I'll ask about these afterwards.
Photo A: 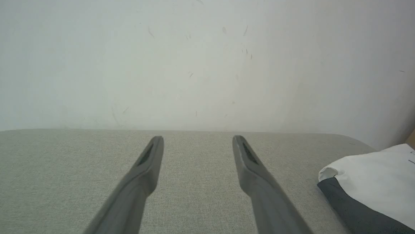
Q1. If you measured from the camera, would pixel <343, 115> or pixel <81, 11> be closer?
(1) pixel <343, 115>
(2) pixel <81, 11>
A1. (2) pixel <81, 11>

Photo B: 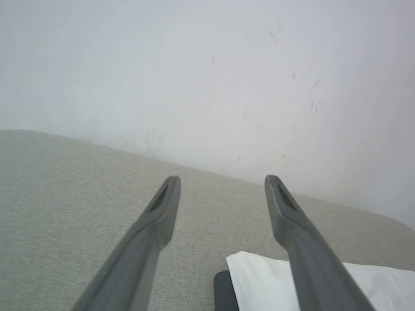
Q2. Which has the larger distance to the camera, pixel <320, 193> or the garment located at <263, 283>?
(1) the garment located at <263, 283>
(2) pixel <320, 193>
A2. (2) pixel <320, 193>

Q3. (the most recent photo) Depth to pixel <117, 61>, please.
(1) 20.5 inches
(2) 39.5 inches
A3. (1) 20.5 inches

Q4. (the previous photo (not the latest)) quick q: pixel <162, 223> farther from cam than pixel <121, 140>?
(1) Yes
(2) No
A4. (2) No

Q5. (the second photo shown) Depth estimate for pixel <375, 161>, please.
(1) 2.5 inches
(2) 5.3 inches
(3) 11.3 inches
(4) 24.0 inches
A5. (4) 24.0 inches

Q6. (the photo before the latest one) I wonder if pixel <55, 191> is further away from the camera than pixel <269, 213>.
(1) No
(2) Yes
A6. (2) Yes

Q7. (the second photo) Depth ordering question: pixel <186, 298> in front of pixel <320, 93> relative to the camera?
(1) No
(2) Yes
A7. (2) Yes

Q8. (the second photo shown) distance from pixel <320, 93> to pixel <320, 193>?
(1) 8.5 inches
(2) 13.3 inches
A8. (2) 13.3 inches

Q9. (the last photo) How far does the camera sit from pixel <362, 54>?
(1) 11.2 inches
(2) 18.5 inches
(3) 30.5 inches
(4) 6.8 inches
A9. (2) 18.5 inches

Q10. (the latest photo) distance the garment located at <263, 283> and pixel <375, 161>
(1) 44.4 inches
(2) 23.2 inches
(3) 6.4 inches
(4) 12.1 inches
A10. (2) 23.2 inches

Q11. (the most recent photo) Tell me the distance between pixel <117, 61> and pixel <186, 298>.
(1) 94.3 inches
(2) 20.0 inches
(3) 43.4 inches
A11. (2) 20.0 inches

